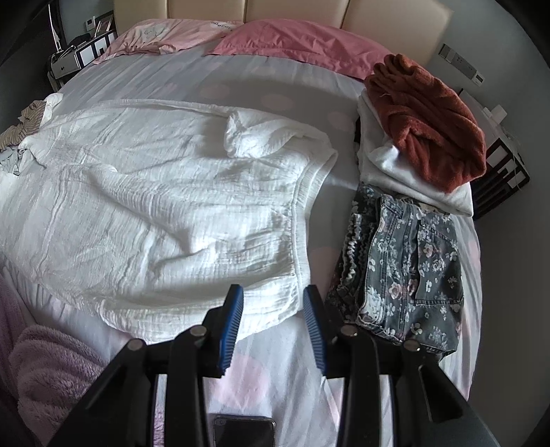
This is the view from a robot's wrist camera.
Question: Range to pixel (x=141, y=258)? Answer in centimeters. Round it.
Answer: The depth of pixel (x=141, y=258) is 25 cm.

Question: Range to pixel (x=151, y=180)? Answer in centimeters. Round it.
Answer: The depth of pixel (x=151, y=180) is 28 cm.

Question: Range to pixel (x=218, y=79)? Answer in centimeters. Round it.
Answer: The depth of pixel (x=218, y=79) is 46 cm.

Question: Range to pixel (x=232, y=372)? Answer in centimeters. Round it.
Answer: The depth of pixel (x=232, y=372) is 20 cm.

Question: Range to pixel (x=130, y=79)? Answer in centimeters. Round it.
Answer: The depth of pixel (x=130, y=79) is 47 cm.

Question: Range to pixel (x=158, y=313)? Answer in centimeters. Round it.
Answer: The depth of pixel (x=158, y=313) is 18 cm.

